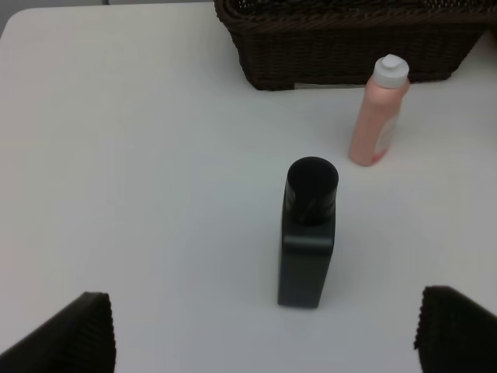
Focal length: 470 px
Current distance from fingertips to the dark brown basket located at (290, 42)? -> 390 mm from the fingertips.
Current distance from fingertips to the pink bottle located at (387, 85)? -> 301 mm from the fingertips.
